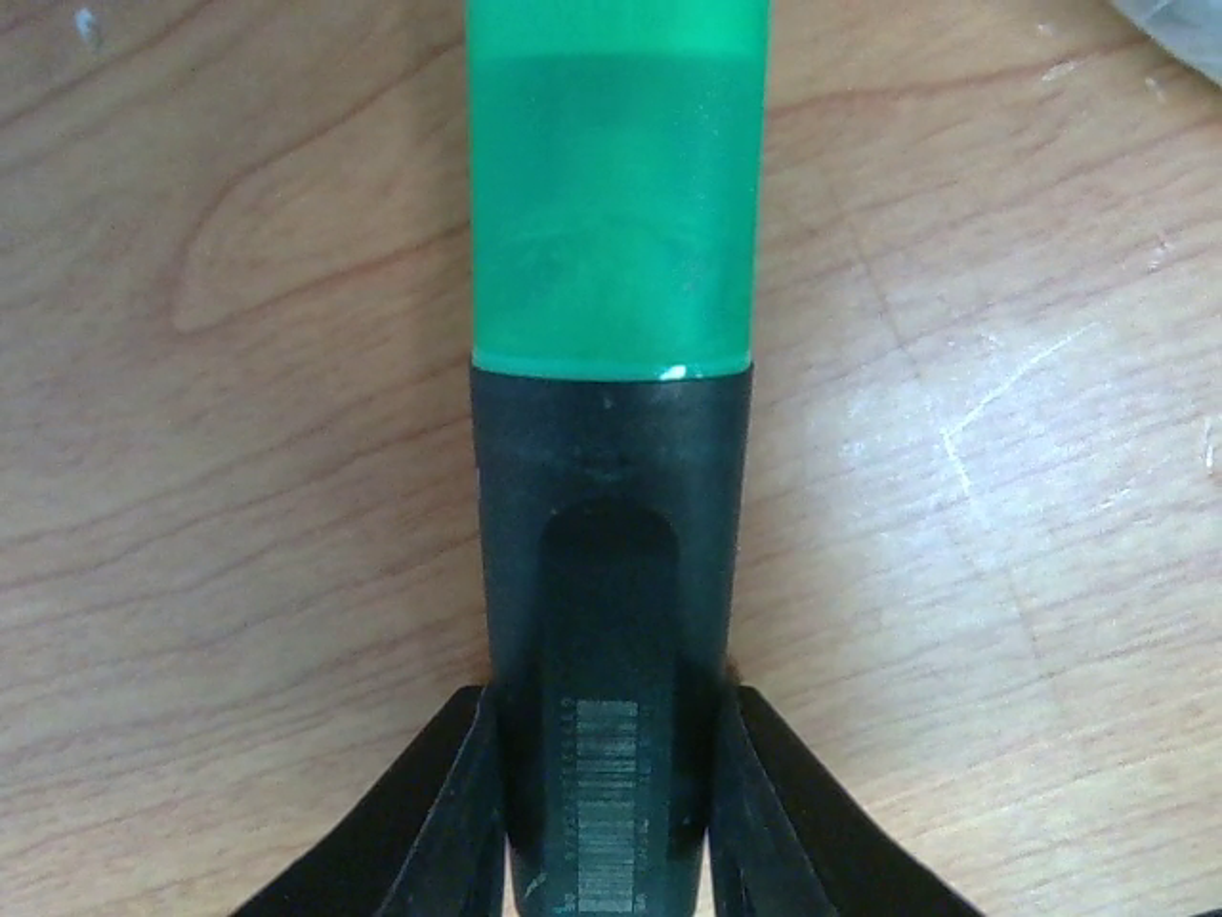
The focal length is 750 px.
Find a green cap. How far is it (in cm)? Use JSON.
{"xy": [617, 109], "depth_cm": 6.0}
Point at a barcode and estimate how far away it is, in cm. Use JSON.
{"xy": [604, 725], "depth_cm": 7.8}
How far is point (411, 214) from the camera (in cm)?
7.8
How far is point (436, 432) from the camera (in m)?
0.086
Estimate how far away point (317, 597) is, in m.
0.092
